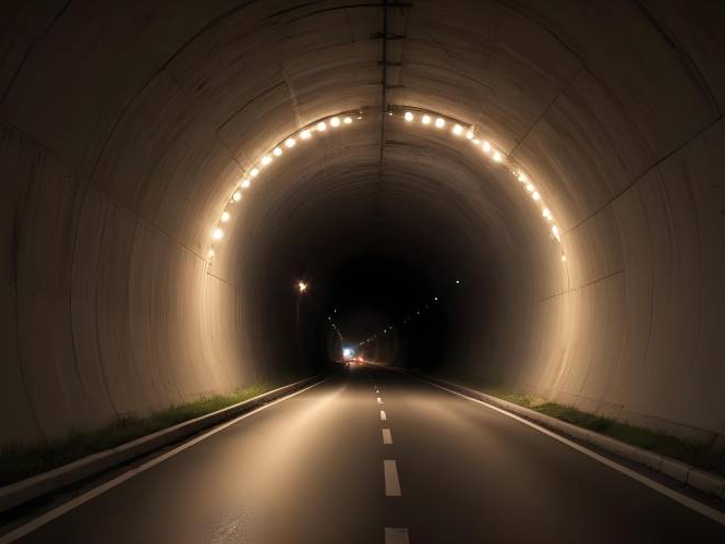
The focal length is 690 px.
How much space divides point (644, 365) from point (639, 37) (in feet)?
19.0

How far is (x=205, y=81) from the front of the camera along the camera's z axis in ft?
38.0

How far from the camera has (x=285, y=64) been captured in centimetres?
1278

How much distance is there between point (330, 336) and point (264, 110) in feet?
200

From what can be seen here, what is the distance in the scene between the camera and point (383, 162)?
857 inches

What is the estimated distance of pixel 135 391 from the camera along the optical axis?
41.1ft

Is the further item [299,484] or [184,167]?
[184,167]

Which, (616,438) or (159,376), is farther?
(159,376)

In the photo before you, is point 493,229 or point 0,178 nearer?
point 0,178

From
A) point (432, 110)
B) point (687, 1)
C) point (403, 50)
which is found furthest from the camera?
point (432, 110)

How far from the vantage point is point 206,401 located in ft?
55.2

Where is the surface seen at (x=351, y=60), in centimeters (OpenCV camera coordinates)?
(-21, -416, 1353)

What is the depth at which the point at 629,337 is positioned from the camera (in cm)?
1311

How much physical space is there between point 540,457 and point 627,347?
4344 millimetres

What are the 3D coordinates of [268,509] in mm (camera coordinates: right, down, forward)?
(-869, 2203, 6364)

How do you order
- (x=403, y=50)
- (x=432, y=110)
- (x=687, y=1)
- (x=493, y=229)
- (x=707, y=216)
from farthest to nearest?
(x=493, y=229) → (x=432, y=110) → (x=403, y=50) → (x=707, y=216) → (x=687, y=1)

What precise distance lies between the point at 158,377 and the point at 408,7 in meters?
8.69

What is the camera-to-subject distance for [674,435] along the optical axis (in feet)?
33.3

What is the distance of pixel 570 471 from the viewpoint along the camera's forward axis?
8656mm

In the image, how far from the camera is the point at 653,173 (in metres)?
10.8

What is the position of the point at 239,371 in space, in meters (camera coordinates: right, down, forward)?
(-4.09, 3.29, 22.79)

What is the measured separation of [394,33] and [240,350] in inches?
558

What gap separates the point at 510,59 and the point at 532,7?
78.5 inches
